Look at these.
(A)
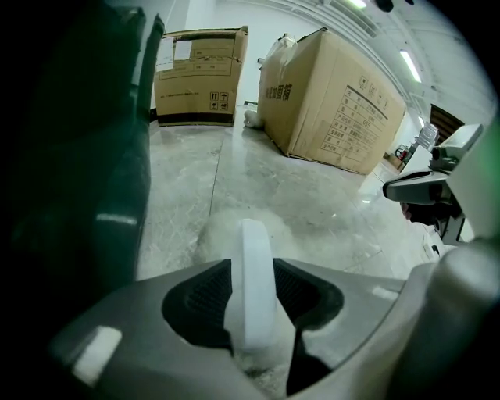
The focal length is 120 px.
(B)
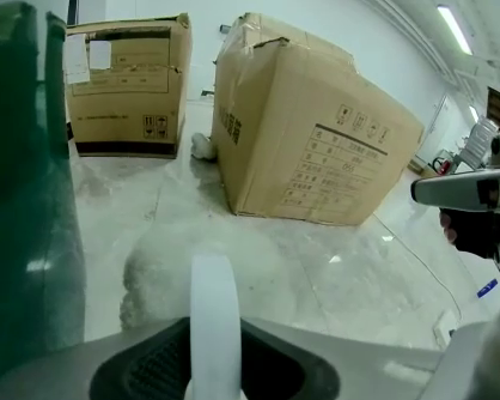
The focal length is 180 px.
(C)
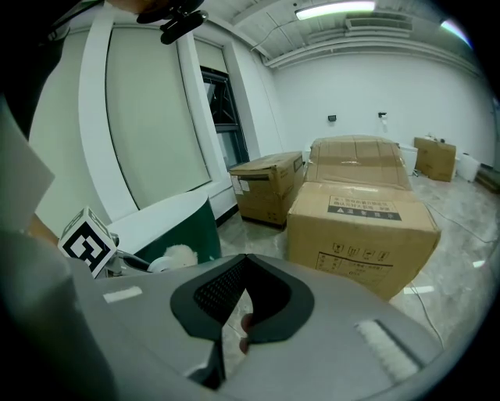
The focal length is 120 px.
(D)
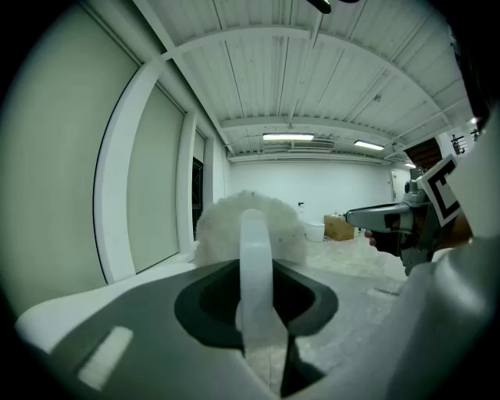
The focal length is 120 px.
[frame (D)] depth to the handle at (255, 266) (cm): 7.7
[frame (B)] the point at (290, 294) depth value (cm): 37.7
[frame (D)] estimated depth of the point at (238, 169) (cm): 351.0
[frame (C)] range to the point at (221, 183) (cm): 117.2
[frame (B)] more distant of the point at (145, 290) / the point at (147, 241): point at (147, 241)
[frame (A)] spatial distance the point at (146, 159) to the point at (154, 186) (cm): 7.3
